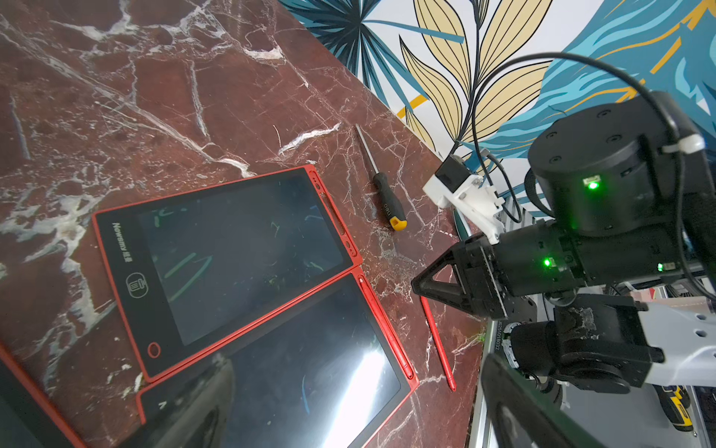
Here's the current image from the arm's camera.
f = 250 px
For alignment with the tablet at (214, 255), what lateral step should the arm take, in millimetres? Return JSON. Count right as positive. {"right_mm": -140}
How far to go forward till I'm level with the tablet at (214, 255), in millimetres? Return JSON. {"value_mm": 144}
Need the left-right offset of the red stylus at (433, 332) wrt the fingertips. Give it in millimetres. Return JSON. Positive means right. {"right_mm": 100}
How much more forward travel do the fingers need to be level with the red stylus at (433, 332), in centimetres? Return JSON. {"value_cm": 17.0}
